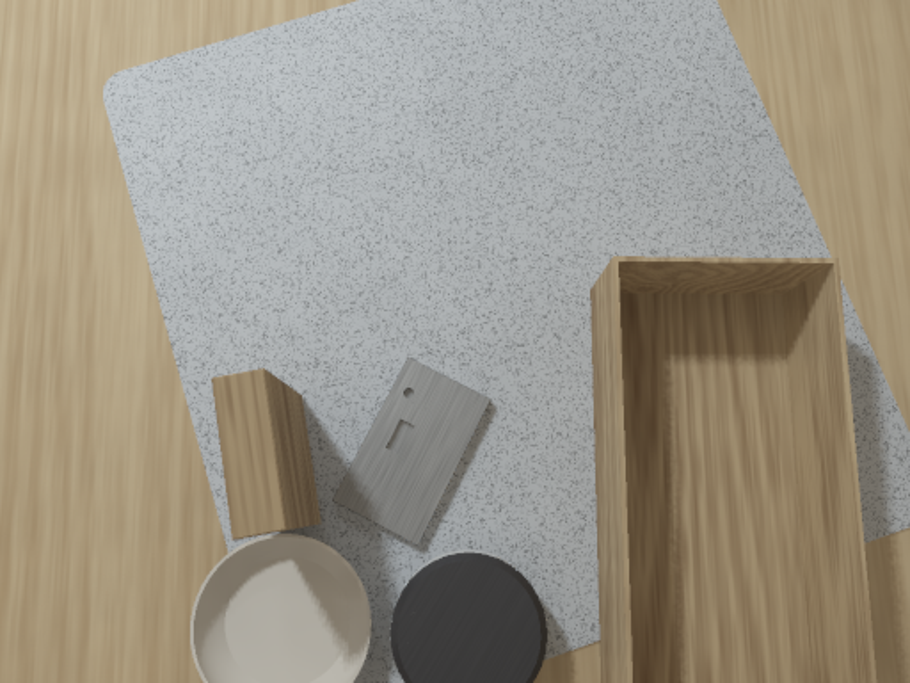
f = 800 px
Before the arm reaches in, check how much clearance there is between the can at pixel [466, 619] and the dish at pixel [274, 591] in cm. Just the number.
1
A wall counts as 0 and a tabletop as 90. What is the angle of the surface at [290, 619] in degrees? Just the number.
90
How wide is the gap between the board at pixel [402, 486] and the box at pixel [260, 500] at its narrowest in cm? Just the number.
1
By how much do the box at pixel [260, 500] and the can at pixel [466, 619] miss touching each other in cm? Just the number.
6
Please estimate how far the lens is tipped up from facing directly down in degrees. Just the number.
11
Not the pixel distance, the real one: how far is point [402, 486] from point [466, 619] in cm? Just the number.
8
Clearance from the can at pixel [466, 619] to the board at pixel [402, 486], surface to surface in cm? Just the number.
1
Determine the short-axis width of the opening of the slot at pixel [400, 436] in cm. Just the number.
1
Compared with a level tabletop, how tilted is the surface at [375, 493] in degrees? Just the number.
0
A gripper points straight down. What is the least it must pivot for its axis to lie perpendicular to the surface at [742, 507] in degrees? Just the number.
0
